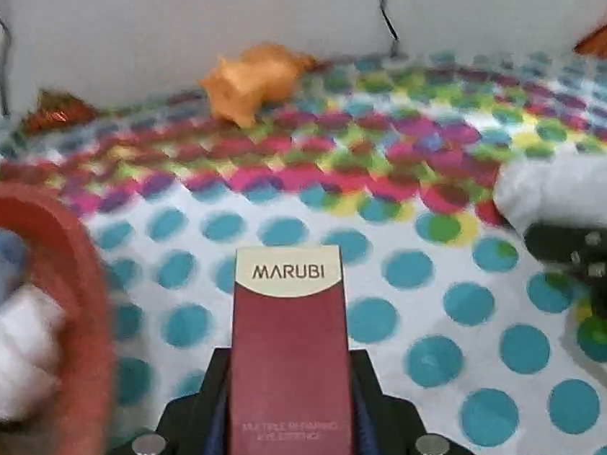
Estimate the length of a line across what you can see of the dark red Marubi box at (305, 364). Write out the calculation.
Real span: about 2.7 cm
Endpoints: (230, 366), (348, 363)
Apparent span = sqrt((348 - 230)^2 + (366 - 363)^2) = 118 px
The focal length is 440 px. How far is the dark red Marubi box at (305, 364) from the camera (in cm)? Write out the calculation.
Depth = focal length * real span / apparent span = 440 * 2.7 / 118 = 10.1 cm
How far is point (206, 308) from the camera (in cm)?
20.5
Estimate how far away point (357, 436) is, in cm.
9.1
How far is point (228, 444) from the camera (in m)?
0.092
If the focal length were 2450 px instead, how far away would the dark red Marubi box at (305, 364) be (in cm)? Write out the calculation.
Depth = focal length * real span / apparent span = 2450 * 2.7 / 118 = 56.1 cm
